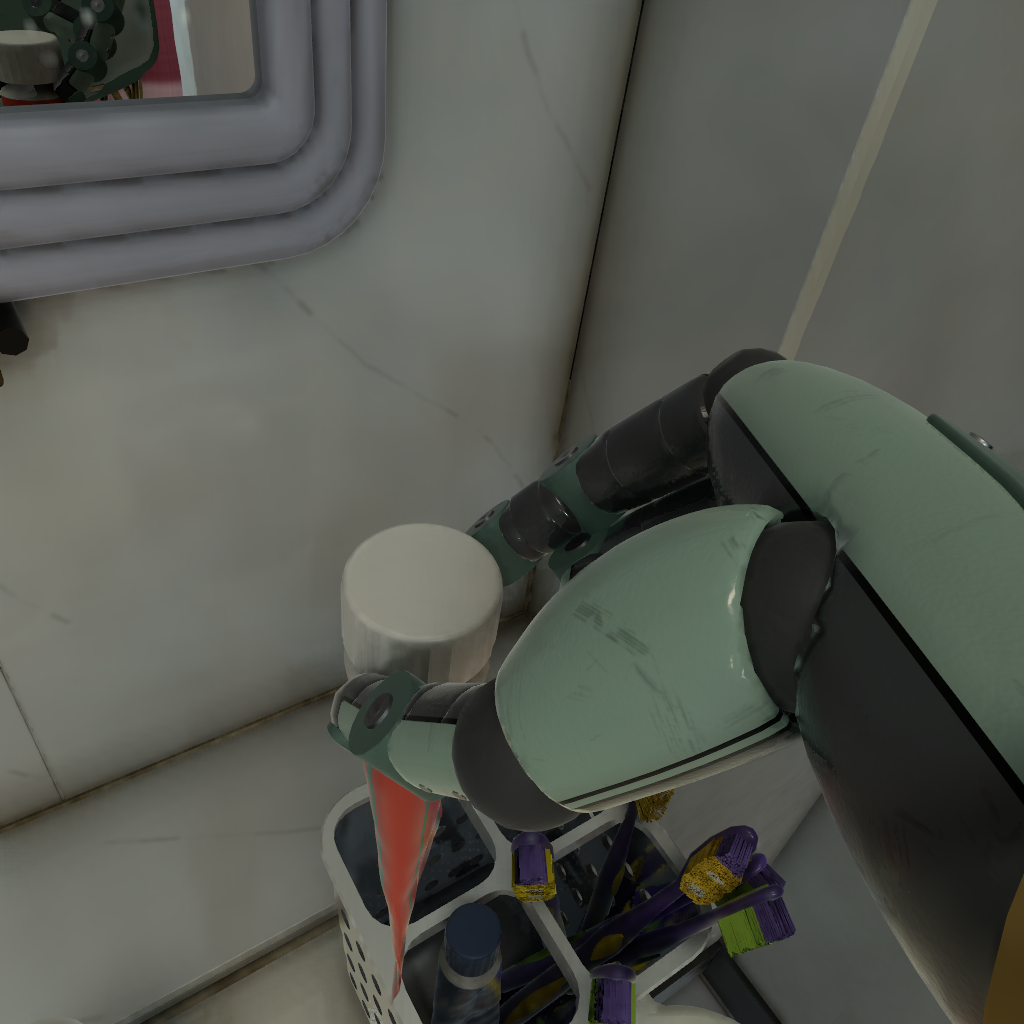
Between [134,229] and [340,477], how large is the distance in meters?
0.158

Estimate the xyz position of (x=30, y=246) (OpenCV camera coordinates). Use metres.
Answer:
(-0.136, -0.075, 0.237)

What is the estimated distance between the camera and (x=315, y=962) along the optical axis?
0.398 meters

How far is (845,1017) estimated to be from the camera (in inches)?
39.47

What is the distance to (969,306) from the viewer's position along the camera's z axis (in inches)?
14.93

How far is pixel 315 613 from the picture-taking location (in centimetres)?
43.5

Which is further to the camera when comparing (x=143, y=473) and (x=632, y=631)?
(x=143, y=473)

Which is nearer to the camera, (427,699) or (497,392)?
(427,699)

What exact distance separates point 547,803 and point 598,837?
0.288m

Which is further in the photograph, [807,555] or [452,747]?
[452,747]

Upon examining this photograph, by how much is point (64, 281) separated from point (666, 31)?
0.229 m

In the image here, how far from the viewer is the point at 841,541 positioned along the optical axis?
7.5cm

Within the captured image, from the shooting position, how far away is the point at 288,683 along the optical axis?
0.459m

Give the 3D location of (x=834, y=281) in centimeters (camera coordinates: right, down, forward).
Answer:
(11.7, -8.4, 30.6)

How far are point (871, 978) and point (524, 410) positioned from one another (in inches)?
34.20

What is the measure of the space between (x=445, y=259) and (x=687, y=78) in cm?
11.3

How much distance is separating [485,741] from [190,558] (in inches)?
11.92

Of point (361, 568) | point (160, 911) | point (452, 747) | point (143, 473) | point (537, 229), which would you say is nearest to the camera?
point (452, 747)

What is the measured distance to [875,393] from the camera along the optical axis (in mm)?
96

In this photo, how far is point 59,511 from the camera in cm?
31.6

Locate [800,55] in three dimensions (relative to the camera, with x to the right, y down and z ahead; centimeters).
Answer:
(9.3, -14.7, 27.0)

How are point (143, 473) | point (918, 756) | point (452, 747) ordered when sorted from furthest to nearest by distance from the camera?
point (143, 473) > point (452, 747) > point (918, 756)

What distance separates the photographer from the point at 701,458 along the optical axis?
0.413 ft
